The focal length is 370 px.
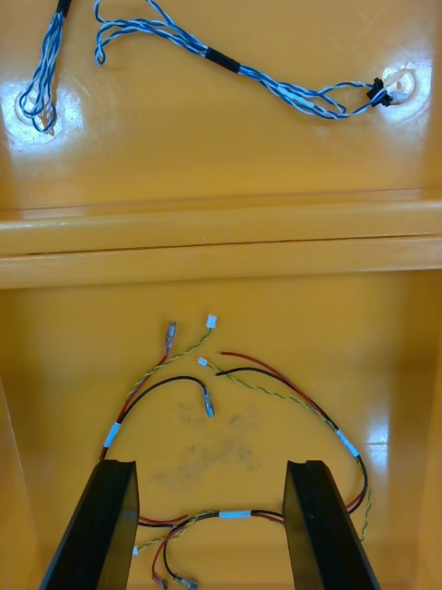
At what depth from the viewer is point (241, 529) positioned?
0.917ft

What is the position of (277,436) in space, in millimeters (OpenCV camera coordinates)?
(46, 101, 257)

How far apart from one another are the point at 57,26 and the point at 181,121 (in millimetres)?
80

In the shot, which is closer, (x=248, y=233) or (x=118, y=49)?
(x=248, y=233)

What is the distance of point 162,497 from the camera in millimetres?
274

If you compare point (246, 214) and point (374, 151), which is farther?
point (374, 151)

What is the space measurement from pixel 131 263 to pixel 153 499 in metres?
0.20

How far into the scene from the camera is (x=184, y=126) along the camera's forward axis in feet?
0.68

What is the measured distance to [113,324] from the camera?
0.782ft

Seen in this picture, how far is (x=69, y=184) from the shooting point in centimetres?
21.6

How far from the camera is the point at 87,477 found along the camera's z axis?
272 mm

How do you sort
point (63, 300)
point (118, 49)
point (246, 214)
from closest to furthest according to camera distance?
1. point (246, 214)
2. point (118, 49)
3. point (63, 300)

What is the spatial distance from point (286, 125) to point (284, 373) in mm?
154

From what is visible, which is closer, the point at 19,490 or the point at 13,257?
the point at 13,257

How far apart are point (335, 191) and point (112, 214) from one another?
13.0 cm

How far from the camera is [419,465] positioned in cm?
26.1

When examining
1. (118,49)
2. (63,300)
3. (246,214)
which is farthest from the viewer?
(63,300)

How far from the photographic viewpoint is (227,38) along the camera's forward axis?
19.3 cm

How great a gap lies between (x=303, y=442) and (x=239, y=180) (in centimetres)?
18.4

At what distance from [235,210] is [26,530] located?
296 mm

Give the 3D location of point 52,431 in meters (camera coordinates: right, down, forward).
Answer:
(-0.116, 0.099, 0.262)

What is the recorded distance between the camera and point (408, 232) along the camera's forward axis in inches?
6.18

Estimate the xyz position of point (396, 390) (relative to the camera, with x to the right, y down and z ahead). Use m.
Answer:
(0.125, 0.065, 0.246)
